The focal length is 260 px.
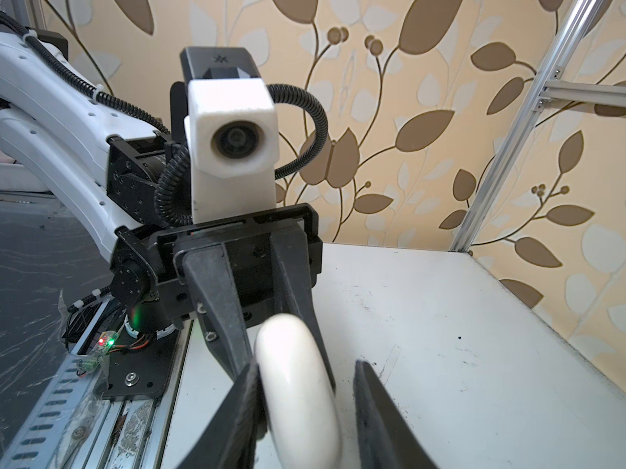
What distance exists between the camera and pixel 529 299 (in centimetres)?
64.7

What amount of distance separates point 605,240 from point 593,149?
0.176 meters

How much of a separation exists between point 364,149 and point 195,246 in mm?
565

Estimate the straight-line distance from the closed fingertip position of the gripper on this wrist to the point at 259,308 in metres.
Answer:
0.086

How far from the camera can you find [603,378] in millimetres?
479

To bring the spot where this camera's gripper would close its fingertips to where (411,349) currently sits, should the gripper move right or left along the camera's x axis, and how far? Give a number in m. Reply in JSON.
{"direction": "right", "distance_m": 0.163}

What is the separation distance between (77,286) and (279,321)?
44.8 centimetres

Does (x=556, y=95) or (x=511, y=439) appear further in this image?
(x=556, y=95)

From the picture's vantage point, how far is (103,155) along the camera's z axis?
236 millimetres

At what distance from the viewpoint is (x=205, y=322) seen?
14.4 centimetres

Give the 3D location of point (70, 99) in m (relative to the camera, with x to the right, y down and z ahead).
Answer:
(-0.230, -0.120, 0.241)

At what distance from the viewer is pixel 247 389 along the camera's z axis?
0.256 ft

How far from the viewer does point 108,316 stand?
0.357m

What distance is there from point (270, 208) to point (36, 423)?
1.050ft

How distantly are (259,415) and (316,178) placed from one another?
0.584m

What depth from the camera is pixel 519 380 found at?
1.430 feet

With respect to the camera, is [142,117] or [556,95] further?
[556,95]

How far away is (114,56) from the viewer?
45.4 cm

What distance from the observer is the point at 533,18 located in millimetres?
568

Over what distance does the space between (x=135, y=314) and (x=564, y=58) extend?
0.952 meters

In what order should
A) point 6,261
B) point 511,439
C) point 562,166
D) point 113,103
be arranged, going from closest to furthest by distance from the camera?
point 113,103 < point 511,439 < point 6,261 < point 562,166

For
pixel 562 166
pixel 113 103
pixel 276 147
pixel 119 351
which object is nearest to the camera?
pixel 276 147

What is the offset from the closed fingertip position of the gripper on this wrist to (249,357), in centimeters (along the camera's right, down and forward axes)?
(-2.3, -0.1, 1.4)

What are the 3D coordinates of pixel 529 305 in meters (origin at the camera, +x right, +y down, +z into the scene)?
(0.517, 0.159, 0.647)

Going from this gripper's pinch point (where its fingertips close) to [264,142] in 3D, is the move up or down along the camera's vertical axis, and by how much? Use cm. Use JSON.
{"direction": "up", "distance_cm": 8.4}

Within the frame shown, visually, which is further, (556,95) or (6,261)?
(556,95)

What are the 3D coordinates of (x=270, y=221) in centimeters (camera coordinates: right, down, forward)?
(-2.7, -0.8, 16.9)
